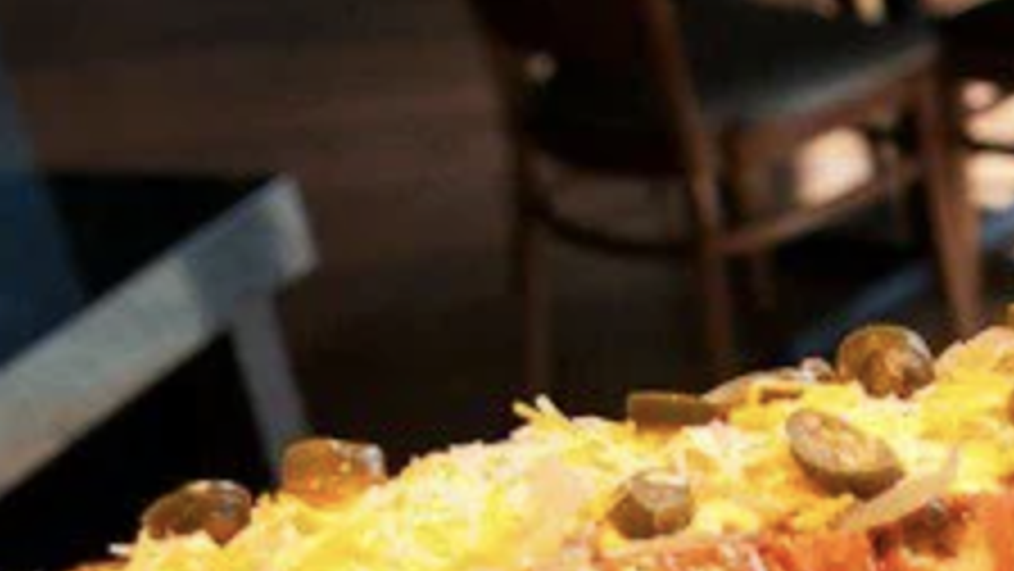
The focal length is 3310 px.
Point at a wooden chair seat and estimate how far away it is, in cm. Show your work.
Location: (725, 82)
Endpoints: (533, 128), (933, 32)
Size in the image = √((933 - 533)² + (128 - 32)²) = 411 px
Physical size ≈ 40.9 cm
Depth = focal length × physical size / size in the image = 3310 × 40.9 / 411 = 329.4 cm
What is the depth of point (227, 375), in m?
2.98
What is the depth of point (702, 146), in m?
3.21
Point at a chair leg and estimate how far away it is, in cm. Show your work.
Location: (947, 202)
Endpoints: (933, 82), (967, 334)
Size in the image = √((967 - 933)² + (334 - 82)²) = 254 px
Physical size ≈ 27.0 cm
Depth = focal length × physical size / size in the image = 3310 × 27.0 / 254 = 351.9 cm
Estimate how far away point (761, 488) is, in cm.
171.8
